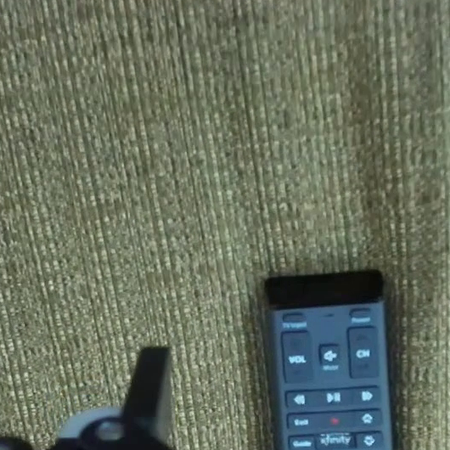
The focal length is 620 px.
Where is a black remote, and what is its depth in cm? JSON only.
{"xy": [327, 308], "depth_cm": 23.3}
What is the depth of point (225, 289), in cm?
24.8
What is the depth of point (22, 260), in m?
0.250
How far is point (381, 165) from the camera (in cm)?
23.3
